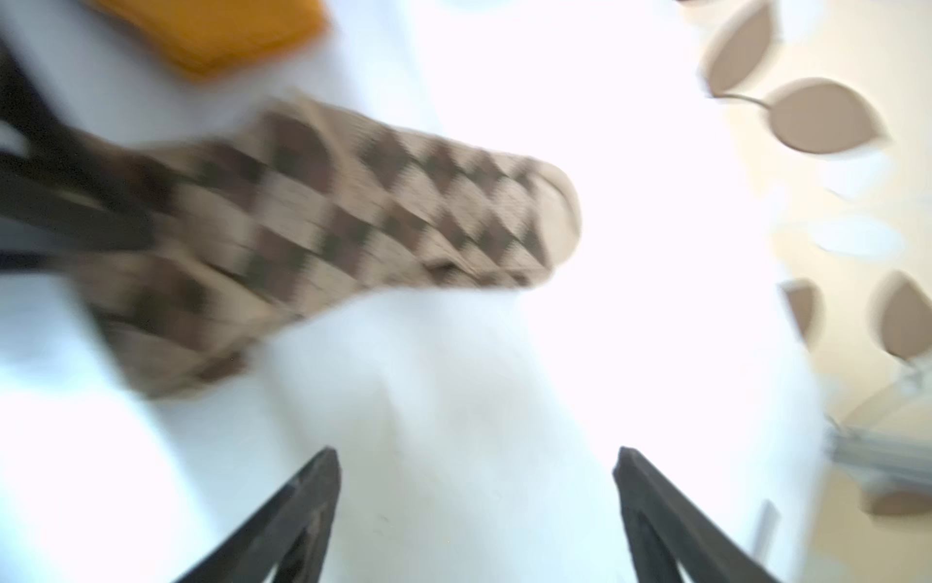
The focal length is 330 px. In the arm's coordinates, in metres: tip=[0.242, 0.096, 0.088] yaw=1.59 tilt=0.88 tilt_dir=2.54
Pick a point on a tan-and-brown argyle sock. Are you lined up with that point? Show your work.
Tan-and-brown argyle sock: pixel (325, 205)
Going straight down, the gripper lands at: (379, 424)
Offset right in the picture ~ -0.034 m
Offset up in the picture ~ 0.095 m
Picture right, in the arm's axes = (cos(yaw), sin(yaw)) = (cos(1.59), sin(1.59)) = (-0.019, 1.000)
Picture up, in the arm's axes = (-sin(yaw), cos(yaw)) = (-1.000, -0.019)
Move = offset right * picture right + offset up * picture up = -0.034 * (-0.019, 1.000) + 0.095 * (-1.000, -0.019) = (-0.094, -0.036) m
Goal = tip + move = (0.242, 0.096) + (-0.094, -0.036) = (0.148, 0.060) m
Length of the move = sqrt((-0.094)**2 + (-0.036)**2) = 0.101 m
Lined up (within 0.02 m)? 0.101 >= 0.02, so no
